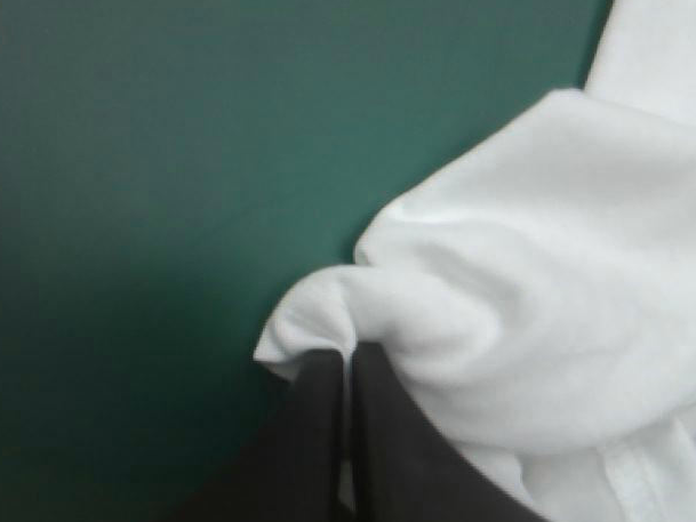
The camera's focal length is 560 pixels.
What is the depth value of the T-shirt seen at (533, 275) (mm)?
Somewhere near 122 millimeters.
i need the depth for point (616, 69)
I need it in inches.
I'd estimate 5.6 inches.
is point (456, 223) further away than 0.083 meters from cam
Yes.
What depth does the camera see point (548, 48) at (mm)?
I'd say 142 millimeters.
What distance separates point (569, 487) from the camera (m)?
Somewhere near 0.130 meters.
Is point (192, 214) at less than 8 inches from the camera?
Yes.
